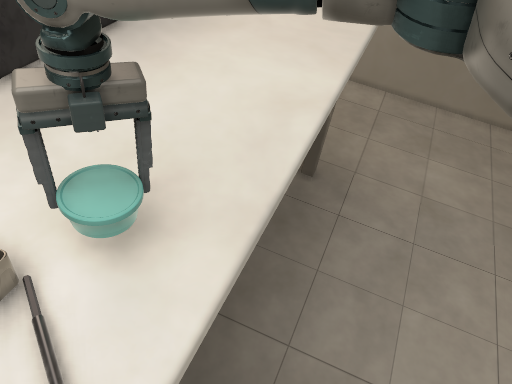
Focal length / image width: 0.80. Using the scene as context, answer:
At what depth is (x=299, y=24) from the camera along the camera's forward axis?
4.297ft

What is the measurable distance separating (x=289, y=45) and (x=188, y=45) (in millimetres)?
289

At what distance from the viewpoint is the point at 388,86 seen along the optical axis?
101.45 inches

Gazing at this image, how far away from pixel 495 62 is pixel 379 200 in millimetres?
1668

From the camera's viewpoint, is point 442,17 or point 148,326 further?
point 148,326

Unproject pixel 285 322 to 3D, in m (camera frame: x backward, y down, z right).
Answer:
(-1.349, 0.425, 0.096)

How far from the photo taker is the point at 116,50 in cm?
102.8

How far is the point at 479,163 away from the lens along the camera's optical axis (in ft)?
7.09

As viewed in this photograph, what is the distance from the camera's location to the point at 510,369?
133.3 centimetres

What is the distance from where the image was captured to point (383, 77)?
2.56 m

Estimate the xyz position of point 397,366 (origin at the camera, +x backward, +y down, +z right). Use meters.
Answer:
(-1.289, 0.543, 0.440)

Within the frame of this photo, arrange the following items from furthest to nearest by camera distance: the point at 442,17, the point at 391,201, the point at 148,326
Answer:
the point at 391,201
the point at 148,326
the point at 442,17

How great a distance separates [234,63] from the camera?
1060mm

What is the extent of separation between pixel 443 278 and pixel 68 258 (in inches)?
55.48

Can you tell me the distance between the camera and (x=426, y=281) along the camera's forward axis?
1.55 meters

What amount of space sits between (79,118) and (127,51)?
26.96 inches

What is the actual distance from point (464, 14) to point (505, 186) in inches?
81.70

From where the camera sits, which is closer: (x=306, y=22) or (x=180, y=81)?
(x=180, y=81)

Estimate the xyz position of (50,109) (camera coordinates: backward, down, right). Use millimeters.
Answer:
(-426, -85, -211)

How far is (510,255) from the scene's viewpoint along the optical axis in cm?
170.4

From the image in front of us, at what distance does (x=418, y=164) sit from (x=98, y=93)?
75.75 inches

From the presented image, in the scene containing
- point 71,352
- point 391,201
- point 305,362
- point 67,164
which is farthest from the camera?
point 391,201

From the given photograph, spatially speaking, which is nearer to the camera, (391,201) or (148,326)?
(148,326)
